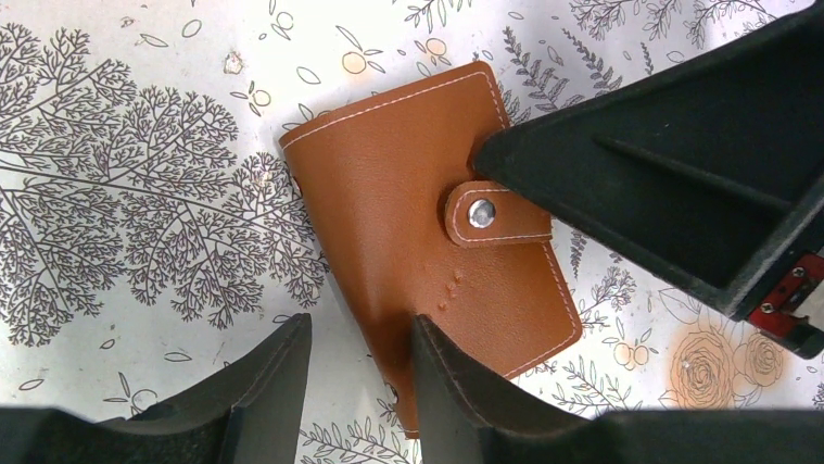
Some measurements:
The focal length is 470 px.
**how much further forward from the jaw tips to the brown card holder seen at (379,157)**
0.038 m.

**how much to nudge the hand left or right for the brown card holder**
Right by 0.006 m.

